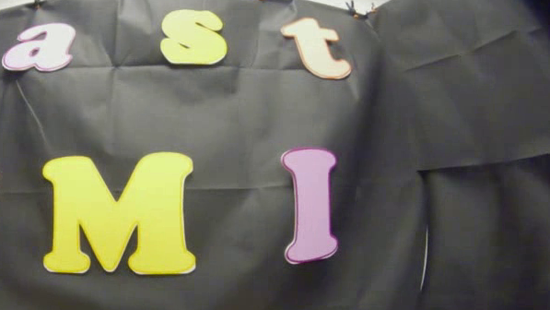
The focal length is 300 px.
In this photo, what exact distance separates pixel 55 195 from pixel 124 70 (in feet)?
1.415

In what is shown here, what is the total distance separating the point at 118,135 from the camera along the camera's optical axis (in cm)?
62.6

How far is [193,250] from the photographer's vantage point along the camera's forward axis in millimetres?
592

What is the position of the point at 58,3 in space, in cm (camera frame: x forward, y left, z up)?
(71.5, 65.4, 67.1)

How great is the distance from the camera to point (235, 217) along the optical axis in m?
0.656

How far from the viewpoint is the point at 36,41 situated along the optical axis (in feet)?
2.056

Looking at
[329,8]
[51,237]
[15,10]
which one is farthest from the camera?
[329,8]

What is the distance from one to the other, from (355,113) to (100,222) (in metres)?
0.807

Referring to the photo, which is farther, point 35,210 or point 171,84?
point 171,84

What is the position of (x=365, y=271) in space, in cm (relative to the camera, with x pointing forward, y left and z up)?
(75.6, -28.4, -34.0)

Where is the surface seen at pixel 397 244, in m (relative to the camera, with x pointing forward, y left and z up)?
(0.828, -0.407, -0.275)

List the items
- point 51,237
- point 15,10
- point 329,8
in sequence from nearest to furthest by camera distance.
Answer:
point 51,237 < point 15,10 < point 329,8

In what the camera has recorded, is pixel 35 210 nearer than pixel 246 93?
Yes

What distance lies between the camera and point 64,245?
483mm

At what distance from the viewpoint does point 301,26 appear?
1042 millimetres

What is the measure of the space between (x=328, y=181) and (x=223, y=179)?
0.286 meters

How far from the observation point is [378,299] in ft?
2.474

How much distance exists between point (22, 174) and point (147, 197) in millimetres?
320

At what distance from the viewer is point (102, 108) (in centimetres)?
64.1

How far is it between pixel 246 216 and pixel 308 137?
30.7cm

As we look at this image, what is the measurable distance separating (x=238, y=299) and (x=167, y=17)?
3.142 feet

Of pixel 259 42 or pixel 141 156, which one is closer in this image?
pixel 141 156

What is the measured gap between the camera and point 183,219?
60.9 centimetres
